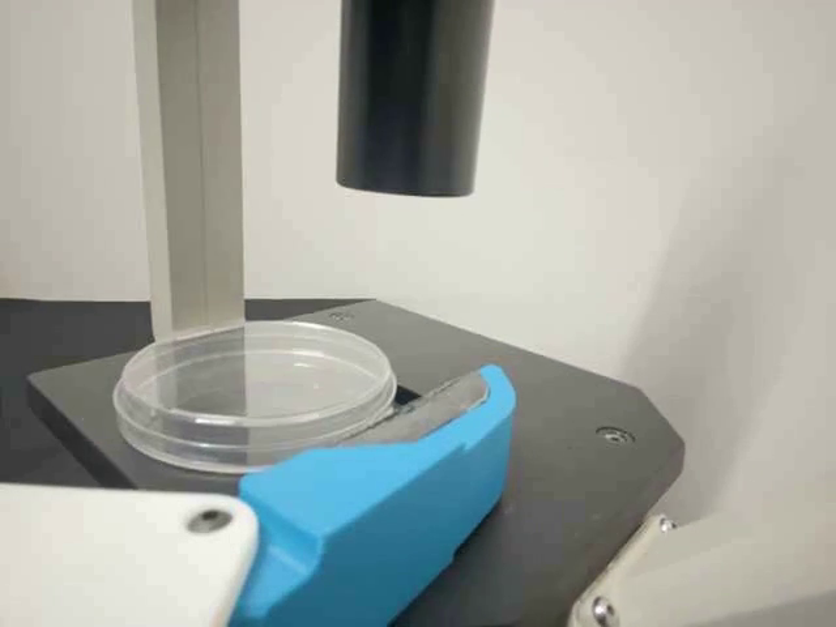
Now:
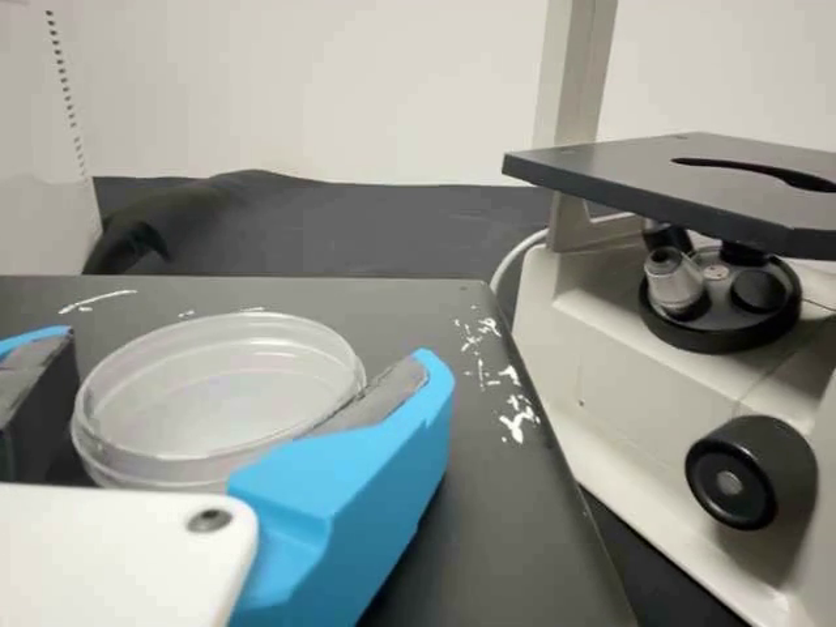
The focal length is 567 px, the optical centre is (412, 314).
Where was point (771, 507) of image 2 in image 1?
out of view
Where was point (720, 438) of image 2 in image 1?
out of view
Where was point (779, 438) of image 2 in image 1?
out of view
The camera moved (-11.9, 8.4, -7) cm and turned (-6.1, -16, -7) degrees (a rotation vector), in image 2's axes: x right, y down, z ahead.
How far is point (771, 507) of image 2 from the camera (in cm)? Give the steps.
Match in image 1: out of view, so can't triangulate
Estimated depth ≈ 21.2 cm
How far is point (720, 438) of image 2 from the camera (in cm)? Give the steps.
Match in image 1: out of view, so can't triangulate
Estimated depth ≈ 22.3 cm
